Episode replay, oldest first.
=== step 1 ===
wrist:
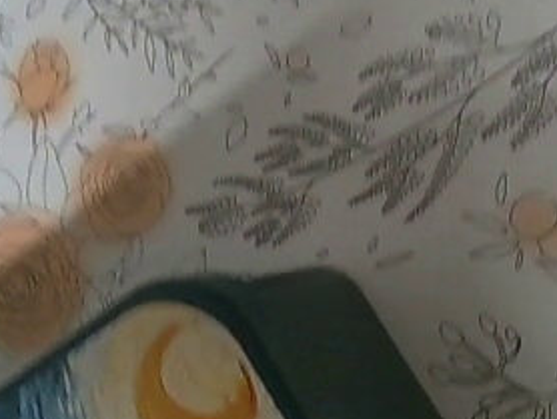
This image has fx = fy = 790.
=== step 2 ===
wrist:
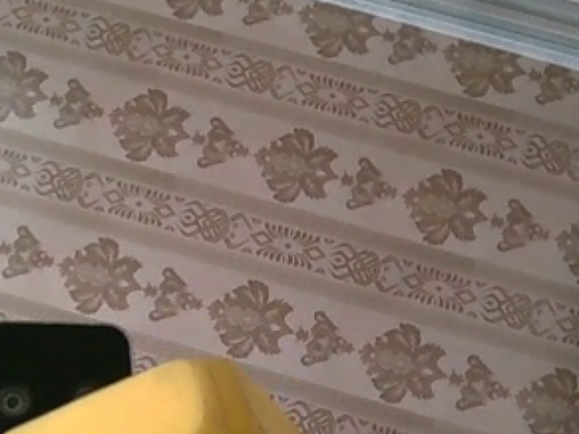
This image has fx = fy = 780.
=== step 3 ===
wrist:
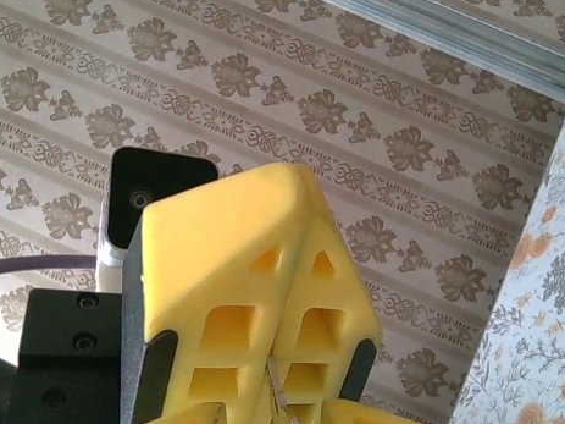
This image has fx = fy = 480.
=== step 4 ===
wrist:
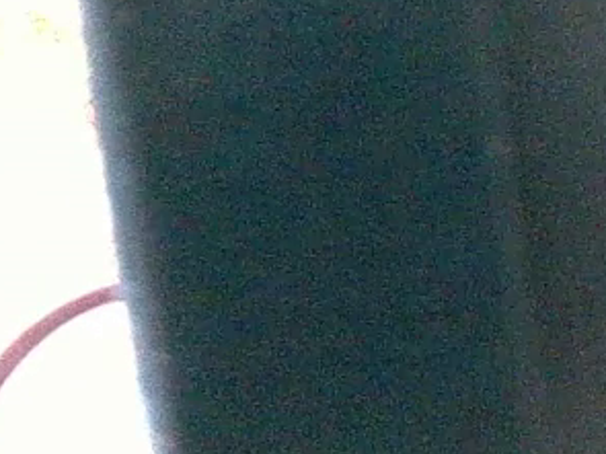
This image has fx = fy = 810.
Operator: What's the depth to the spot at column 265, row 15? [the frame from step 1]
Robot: It's 19.5 cm away.
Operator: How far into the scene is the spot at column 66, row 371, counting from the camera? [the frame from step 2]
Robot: Around 19.2 cm.
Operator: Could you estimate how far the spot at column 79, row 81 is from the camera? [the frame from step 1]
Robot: That's 21.3 cm.
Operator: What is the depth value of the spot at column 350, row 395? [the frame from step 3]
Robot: 10.5 cm from the camera.
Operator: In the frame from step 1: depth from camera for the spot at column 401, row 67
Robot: Looks like 18.3 cm.
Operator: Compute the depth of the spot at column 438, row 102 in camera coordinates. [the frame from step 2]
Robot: I'd say 71.5 cm.
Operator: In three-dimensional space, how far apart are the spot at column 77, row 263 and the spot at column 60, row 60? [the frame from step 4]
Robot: approx 18.5 cm
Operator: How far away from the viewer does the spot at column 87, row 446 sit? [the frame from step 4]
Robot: Depth: 79.2 cm.
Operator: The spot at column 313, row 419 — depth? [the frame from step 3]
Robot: Looks like 10.4 cm.
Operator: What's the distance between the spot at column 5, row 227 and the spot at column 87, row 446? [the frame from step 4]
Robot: About 22.4 cm.
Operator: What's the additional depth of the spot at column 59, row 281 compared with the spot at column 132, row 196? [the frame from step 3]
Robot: Depth difference is 47.6 cm.
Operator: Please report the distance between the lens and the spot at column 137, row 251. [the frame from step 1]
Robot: The depth is 20.6 cm.
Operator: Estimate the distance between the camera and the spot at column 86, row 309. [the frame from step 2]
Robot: Estimated at 66.4 cm.
